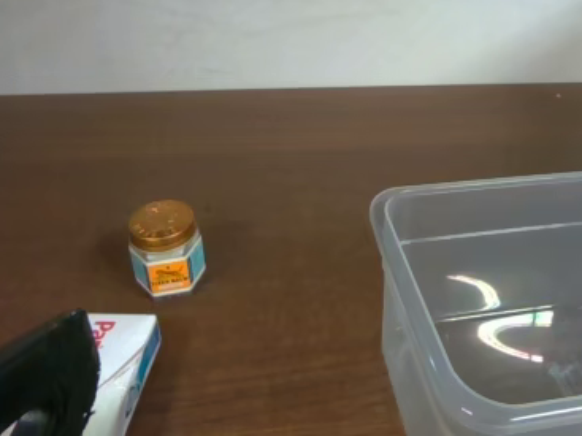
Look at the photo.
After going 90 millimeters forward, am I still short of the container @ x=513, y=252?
Yes.
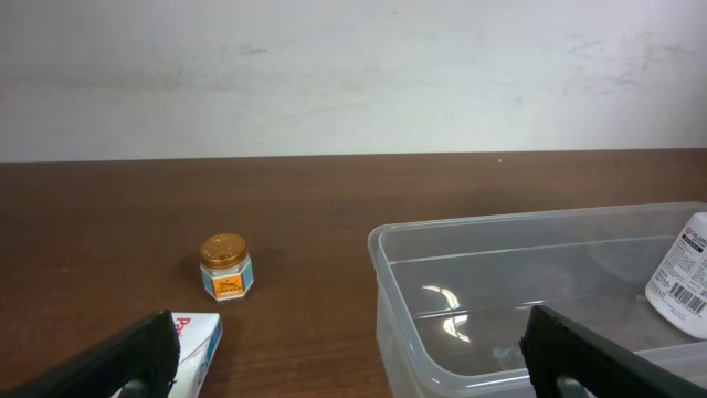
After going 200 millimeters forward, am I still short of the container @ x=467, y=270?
No.
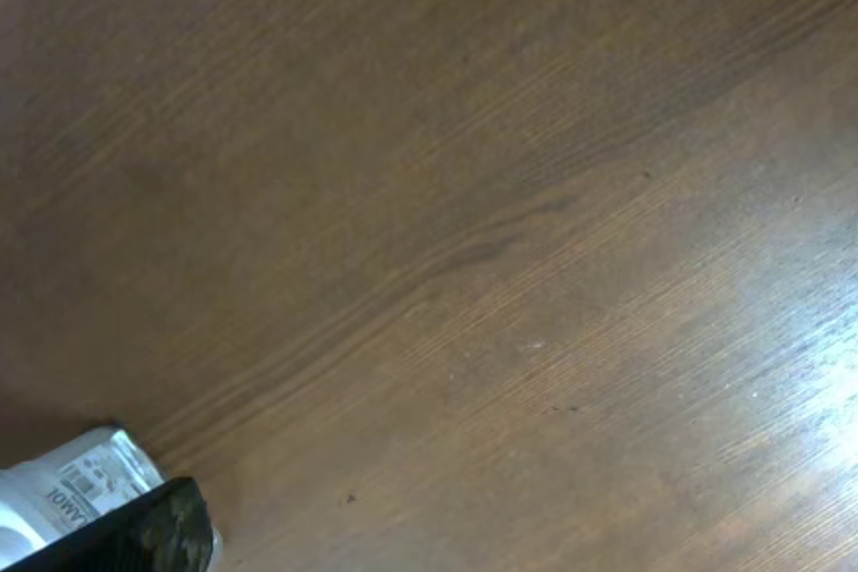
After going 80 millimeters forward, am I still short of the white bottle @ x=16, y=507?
Yes.
